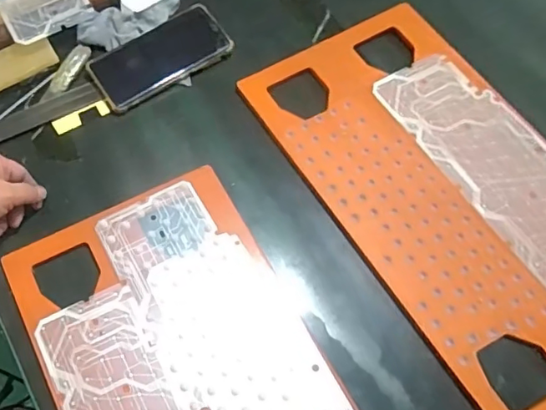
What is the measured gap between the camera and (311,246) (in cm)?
55.1

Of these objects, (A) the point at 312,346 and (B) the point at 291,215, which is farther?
(B) the point at 291,215

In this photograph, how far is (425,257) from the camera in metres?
0.556

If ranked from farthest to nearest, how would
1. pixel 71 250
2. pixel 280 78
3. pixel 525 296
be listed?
pixel 280 78
pixel 525 296
pixel 71 250

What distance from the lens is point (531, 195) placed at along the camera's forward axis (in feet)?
1.968

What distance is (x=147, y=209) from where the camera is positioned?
530mm

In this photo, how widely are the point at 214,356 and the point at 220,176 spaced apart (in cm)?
19.1

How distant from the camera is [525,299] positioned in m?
0.558

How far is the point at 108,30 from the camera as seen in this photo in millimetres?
604

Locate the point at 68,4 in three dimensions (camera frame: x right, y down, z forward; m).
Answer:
(-0.237, -0.234, 0.588)

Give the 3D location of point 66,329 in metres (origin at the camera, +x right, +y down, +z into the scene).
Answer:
(-0.193, 0.117, 0.467)

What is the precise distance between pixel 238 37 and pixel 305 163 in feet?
0.579

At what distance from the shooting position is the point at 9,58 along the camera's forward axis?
22.42 inches

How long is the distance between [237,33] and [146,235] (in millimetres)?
272

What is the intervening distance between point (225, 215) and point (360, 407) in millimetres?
212

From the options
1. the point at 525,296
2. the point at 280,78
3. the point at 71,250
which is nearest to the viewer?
the point at 71,250

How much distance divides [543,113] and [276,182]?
0.342m

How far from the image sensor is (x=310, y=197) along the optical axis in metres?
0.575

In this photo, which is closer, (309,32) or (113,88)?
(113,88)

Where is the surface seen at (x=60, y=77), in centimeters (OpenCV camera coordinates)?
(-24.4, -14.8, 57.9)

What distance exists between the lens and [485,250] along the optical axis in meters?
0.569

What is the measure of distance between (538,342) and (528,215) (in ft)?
0.400
